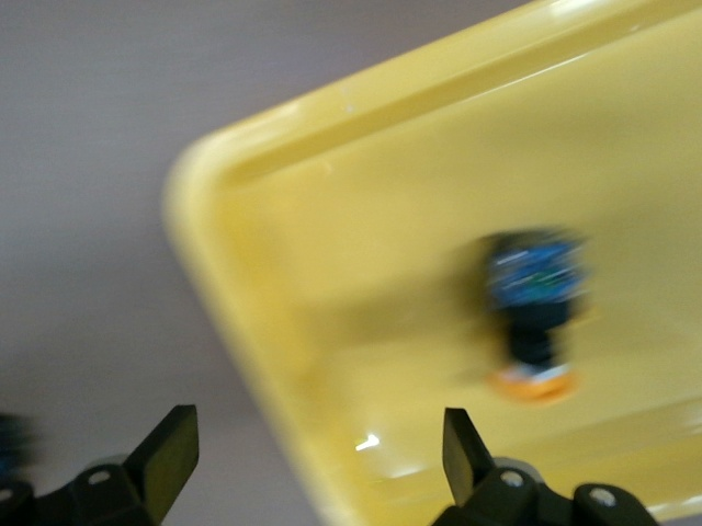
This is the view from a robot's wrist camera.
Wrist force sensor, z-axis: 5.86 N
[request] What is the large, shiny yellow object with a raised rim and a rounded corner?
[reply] It is a shallow tray.
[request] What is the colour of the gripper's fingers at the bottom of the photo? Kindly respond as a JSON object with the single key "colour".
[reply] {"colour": "black"}
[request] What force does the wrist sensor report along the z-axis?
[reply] 5.86 N
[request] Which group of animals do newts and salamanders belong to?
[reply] Amphibians
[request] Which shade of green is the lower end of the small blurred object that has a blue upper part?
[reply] It is orange, not green.
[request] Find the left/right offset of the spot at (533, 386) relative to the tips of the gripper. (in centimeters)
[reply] 9.7 cm right
